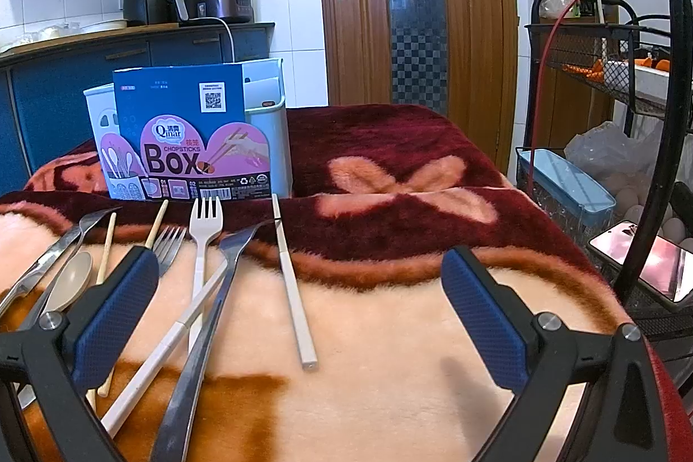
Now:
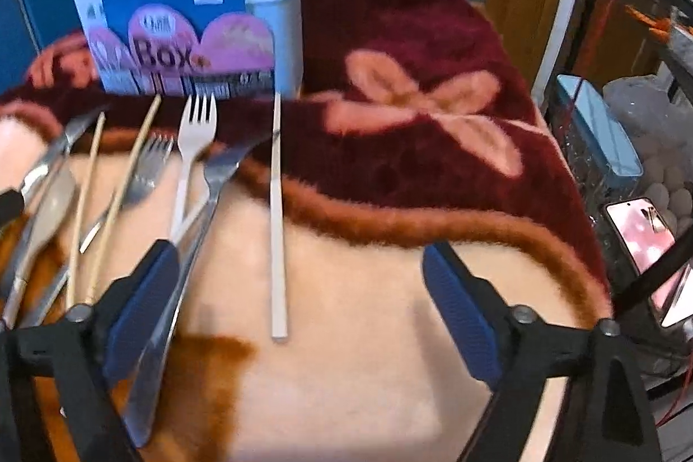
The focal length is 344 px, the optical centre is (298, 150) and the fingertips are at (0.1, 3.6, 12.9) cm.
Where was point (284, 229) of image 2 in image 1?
[298, 285]
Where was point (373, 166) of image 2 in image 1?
[367, 234]
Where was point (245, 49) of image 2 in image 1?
[244, 155]
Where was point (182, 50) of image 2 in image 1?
[190, 156]
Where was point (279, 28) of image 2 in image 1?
[272, 136]
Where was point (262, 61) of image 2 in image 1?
[259, 166]
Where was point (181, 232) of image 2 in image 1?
[202, 294]
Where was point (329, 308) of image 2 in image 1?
[349, 339]
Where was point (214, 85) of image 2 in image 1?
[218, 189]
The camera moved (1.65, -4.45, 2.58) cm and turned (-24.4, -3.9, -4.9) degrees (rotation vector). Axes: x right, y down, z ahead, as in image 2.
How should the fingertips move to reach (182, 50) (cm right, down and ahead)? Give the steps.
In image 1: (190, 156)
Lens distortion: too large to triangulate
Depth by eye ≈ 22.6 cm
Right of the camera ≈ -8.2 cm
Down from the camera ≈ -7.0 cm
Offset = (right, down, depth) − fingertips = (-8.2, -7.0, 22.6) − (0.1, 3.6, 12.9) = (-8.3, -10.6, 9.7) cm
Would the fingertips close on that exact spot? no
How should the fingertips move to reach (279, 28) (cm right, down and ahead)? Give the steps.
In image 1: (272, 136)
Lens distortion: too large to triangulate
Depth by eye ≈ 22.3 cm
Right of the camera ≈ -1.3 cm
Down from the camera ≈ -8.2 cm
Offset = (right, down, depth) − fingertips = (-1.3, -8.2, 22.3) − (0.1, 3.6, 12.9) = (-1.4, -11.8, 9.4) cm
Would the fingertips close on that exact spot? no
